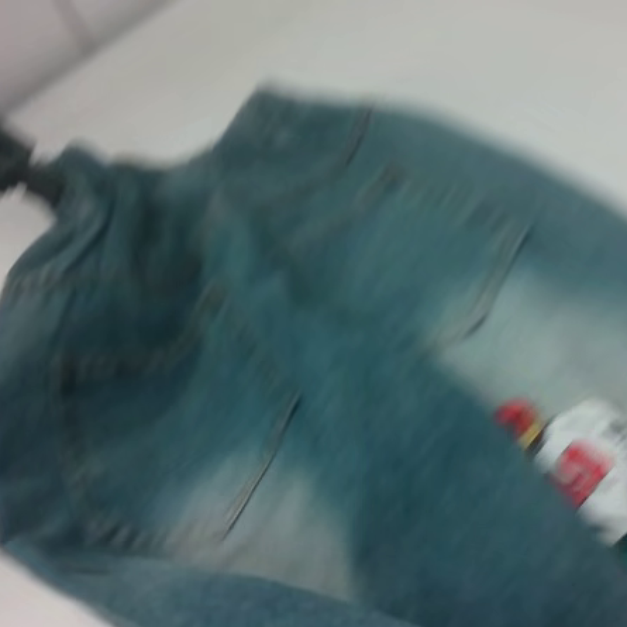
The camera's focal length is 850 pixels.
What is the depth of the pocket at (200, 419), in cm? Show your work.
True size ≈ 12.2 cm
Edges: (68, 485), (284, 378)
Apparent size = √((284 − 68)² + (485 − 378)²) = 241 px
Depth = focal length × true size / apparent size = 850 × 12.2 / 241 = 43.0 cm
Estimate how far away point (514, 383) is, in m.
0.374
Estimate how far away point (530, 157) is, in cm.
46.9
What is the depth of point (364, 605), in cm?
32.2
